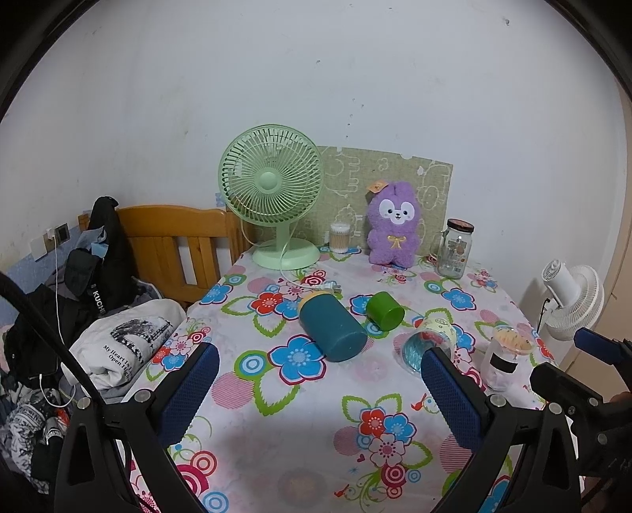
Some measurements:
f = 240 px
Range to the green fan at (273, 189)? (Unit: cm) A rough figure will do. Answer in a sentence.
The camera is separated from the green fan at (273, 189) by 44 cm.
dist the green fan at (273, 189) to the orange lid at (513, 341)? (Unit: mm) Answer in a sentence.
The segment joining the green fan at (273, 189) and the orange lid at (513, 341) has a length of 481 mm.
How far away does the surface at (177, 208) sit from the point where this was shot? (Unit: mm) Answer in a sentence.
Along the camera's viewing axis, the surface at (177, 208) is 660 mm out.
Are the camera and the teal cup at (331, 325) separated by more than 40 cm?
no
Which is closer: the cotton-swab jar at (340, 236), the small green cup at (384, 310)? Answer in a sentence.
In the depth comparison of the cotton-swab jar at (340, 236) and the small green cup at (384, 310), the closer one is the small green cup.
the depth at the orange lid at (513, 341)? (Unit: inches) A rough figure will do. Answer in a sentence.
Relative to the camera, the orange lid at (513, 341) sits at a depth of 10 in.
